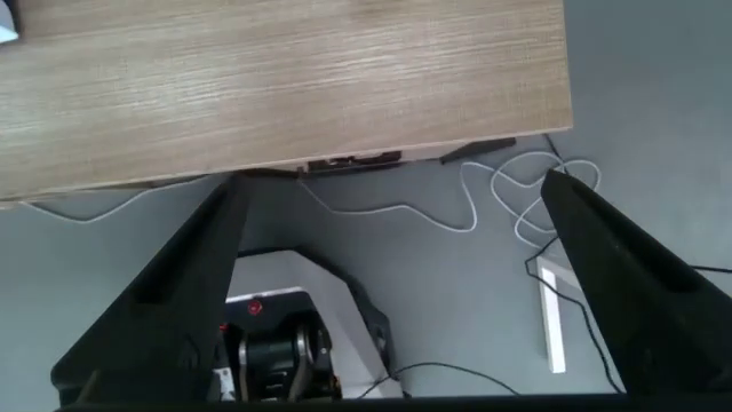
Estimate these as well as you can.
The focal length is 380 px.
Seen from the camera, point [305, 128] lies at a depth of 12.6 in.
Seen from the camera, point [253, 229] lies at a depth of 41.5 in.
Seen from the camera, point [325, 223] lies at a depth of 40.9 in.
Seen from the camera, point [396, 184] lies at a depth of 40.8 in.
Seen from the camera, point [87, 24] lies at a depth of 13.1 in.
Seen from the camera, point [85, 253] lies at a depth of 42.7 in.
